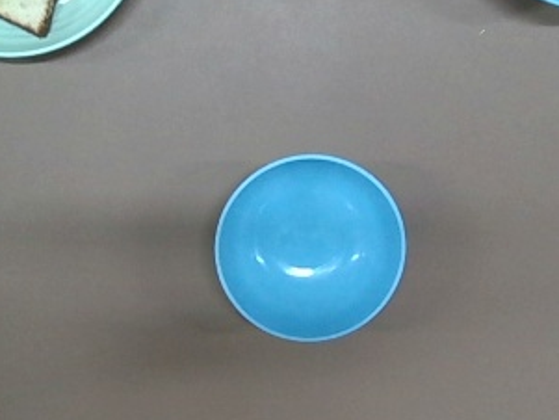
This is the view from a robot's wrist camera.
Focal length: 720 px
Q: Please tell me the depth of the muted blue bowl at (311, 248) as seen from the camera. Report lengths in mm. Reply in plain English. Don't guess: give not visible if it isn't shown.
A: Its depth is about 544 millimeters.
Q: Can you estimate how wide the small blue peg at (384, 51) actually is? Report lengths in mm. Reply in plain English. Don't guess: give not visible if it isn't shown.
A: not visible
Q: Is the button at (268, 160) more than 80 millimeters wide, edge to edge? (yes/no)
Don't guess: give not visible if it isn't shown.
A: not visible
